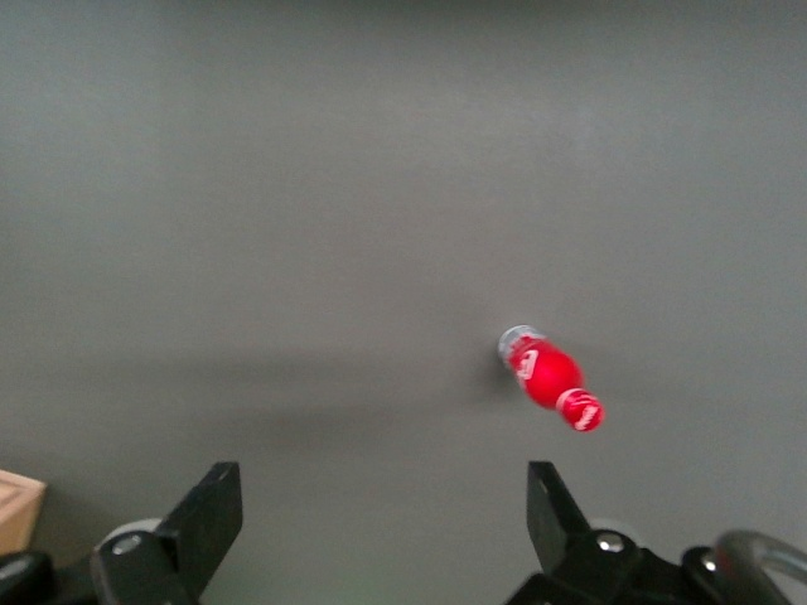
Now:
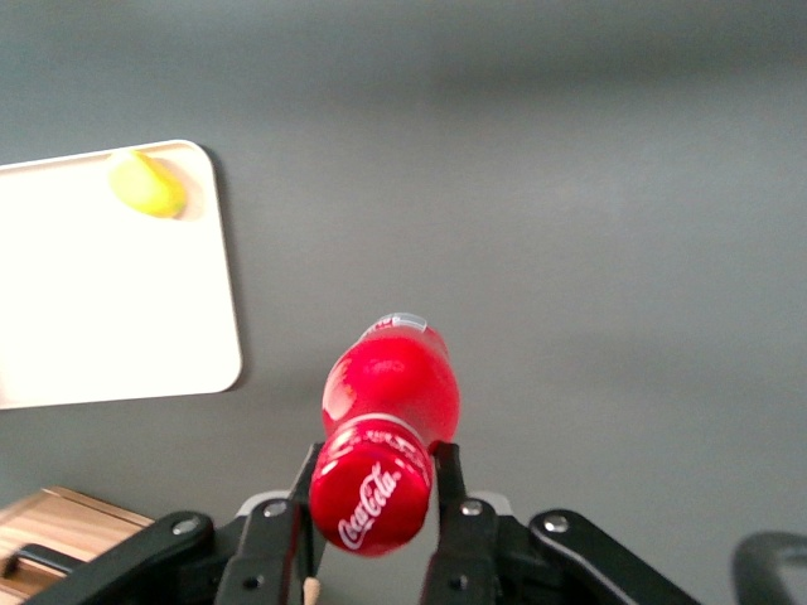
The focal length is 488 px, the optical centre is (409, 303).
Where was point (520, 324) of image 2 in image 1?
[240, 231]
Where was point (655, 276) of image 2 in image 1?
[368, 194]
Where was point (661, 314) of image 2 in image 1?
[373, 230]
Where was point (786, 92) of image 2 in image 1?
[489, 31]
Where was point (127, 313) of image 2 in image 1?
out of view
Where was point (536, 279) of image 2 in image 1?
[257, 187]
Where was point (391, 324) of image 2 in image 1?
moved
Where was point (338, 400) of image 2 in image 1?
moved
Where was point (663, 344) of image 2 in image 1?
[374, 259]
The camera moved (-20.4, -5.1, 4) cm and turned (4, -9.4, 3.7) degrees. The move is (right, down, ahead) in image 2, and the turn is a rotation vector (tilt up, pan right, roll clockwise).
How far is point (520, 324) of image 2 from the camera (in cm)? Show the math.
Match in image 1: (240, 231)
Lens distortion: small
With the camera's turn undone = (240, 231) rotated by (-4, 9.4, -3.7) degrees = (323, 276)
Shift in x = 323 - 520 = -197 px
Pixels from centre = 323 - 409 = -86 px
Depth = (focal length · move right - pixels from centre · move ahead) / shift = (488 · (-20.4) - (-86) · 4) / (-197) = (-9955.2 - (-344)) / (-197) = -9611.2 / (-197) = 48.8 cm
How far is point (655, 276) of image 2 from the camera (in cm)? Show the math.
Match in image 1: (368, 194)
Lens distortion: small
With the camera's turn undone = (368, 194) rotated by (-4, 9.4, -3.7) degrees = (442, 230)
Shift in x = 442 - 655 = -213 px
Pixels from centre = 442 - 409 = 33 px
Depth = (focal length · move right - pixels from centre · move ahead) / shift = (488 · (-20.4) - 33 · 4) / (-213) = (-9955.2 - 132) / (-213) = -10087.2 / (-213) = 47.4 cm
